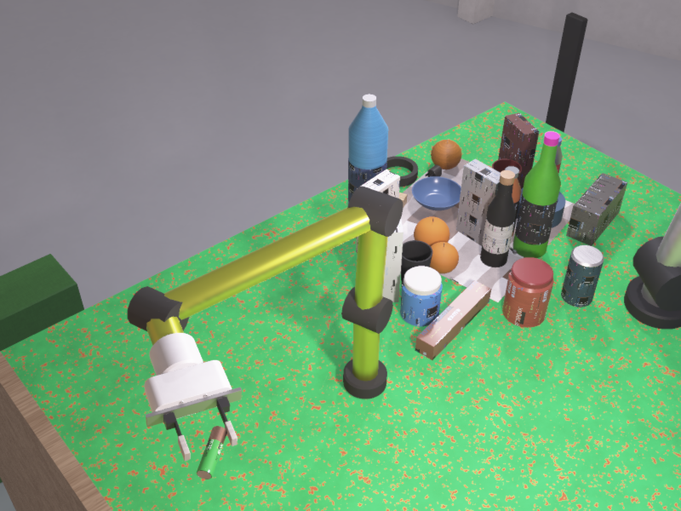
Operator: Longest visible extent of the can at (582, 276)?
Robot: 0.4 ft
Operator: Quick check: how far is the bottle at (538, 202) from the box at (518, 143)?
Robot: 0.8 ft
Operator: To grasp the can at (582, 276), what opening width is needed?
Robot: 0.2 ft
